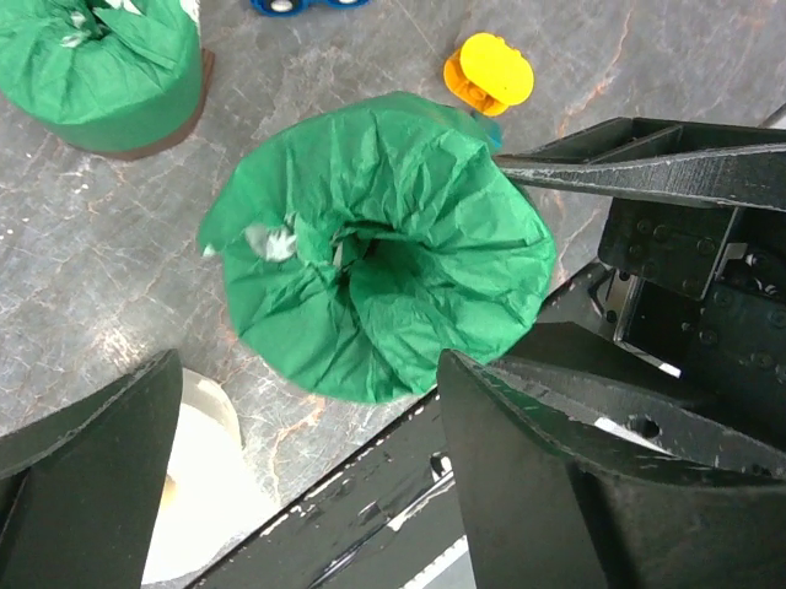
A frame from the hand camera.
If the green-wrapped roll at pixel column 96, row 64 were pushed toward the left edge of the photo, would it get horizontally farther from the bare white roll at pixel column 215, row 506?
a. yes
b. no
a. yes
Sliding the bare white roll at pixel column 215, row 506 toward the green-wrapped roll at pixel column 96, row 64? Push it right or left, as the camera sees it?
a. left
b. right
a. left
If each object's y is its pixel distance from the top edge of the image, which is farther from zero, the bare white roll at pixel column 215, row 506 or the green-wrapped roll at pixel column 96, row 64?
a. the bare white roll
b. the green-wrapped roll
a. the bare white roll
